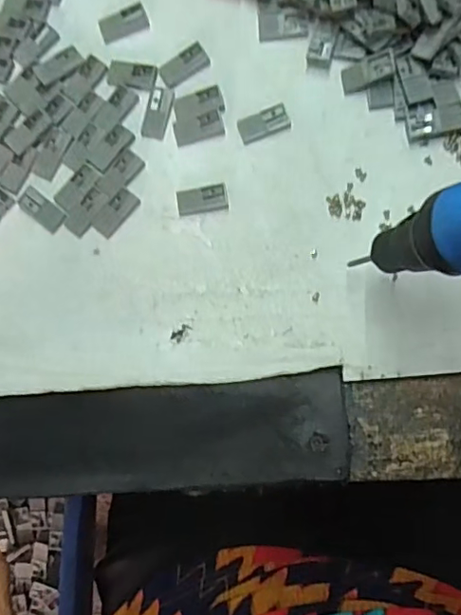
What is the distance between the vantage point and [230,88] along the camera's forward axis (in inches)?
12.87

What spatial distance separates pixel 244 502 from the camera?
418 millimetres

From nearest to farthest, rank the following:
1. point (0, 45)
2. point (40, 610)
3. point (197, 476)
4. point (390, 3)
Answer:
1. point (197, 476)
2. point (390, 3)
3. point (0, 45)
4. point (40, 610)

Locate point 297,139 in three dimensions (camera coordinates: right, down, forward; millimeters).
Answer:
(37, -92, 319)

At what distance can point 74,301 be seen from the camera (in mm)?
311

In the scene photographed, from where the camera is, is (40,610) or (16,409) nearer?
(16,409)

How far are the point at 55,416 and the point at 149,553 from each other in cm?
15.1

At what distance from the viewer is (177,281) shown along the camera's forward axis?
1.016 ft

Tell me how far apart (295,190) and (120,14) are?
0.148m

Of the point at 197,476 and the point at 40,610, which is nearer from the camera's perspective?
the point at 197,476

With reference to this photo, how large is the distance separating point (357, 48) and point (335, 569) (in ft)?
0.994

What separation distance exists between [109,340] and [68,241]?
0.207 feet

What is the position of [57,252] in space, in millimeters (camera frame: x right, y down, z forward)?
(-97, -30, 319)

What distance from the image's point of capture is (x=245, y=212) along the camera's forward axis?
31.4 centimetres

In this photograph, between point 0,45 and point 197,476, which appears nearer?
point 197,476

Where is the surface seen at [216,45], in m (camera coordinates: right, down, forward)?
(-0.008, -0.148, 0.332)

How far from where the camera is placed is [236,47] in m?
0.331

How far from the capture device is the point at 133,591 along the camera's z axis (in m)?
0.371

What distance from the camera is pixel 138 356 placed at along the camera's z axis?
0.972 ft

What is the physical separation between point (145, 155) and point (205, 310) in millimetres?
95

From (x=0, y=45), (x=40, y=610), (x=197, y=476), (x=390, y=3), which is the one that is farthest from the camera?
(x=40, y=610)

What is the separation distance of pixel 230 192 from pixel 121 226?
0.206 feet

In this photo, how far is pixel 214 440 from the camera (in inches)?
10.97
